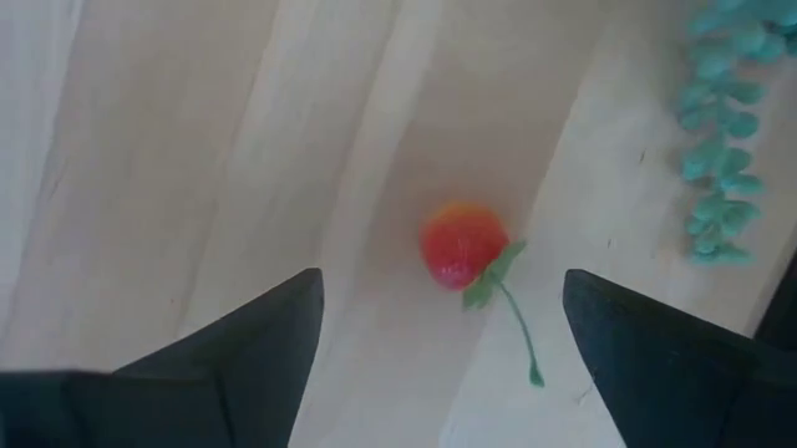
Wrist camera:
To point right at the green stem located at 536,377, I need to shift 1.5 in right and 1.8 in down.
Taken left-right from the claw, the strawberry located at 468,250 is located 0.4 in right.
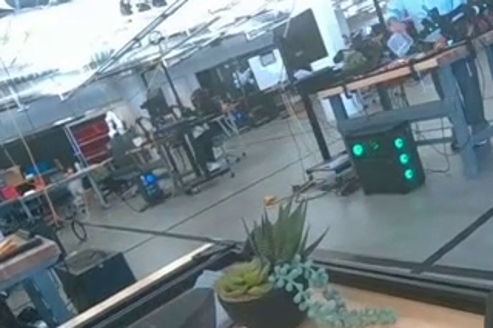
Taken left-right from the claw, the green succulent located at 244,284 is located 3.3 in left.
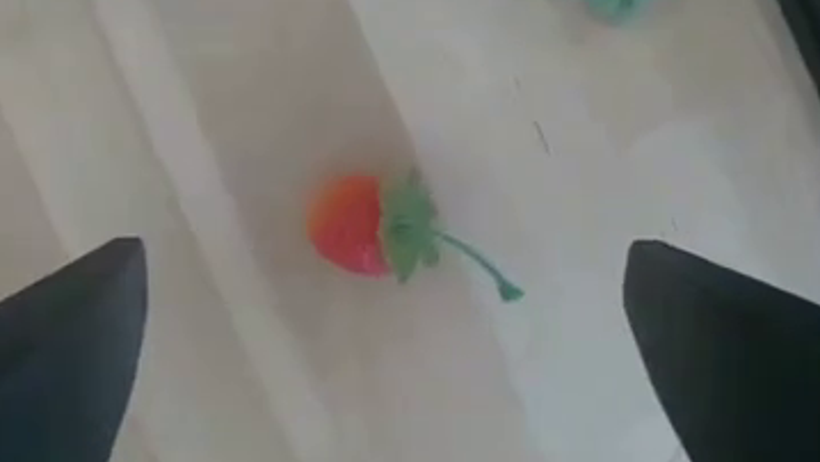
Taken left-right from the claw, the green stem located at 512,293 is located 1.7 in right.
